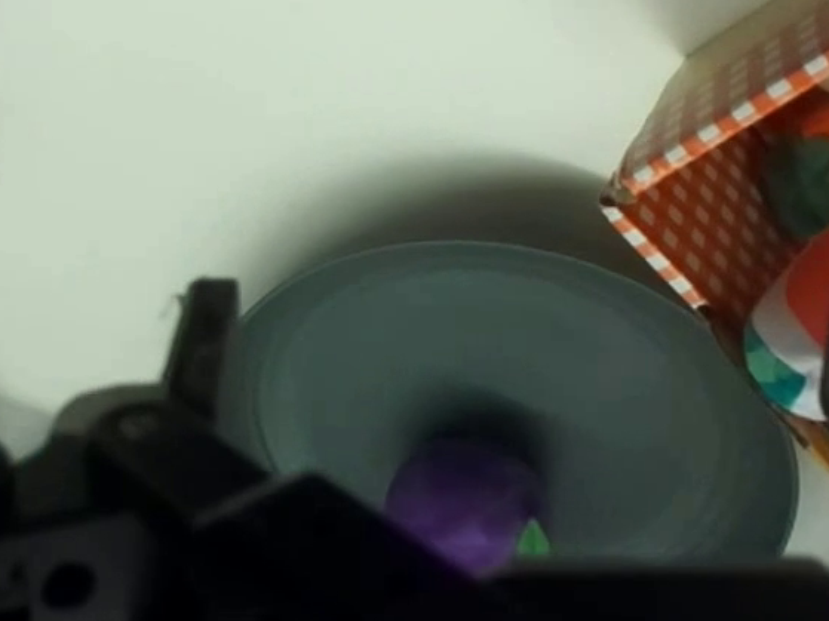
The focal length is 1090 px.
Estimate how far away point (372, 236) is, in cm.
46.8
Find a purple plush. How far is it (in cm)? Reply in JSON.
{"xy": [467, 495], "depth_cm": 45.1}
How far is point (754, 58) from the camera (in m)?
0.33
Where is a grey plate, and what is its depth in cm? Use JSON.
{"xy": [435, 335], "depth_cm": 48.3}
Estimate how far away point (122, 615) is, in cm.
11.6
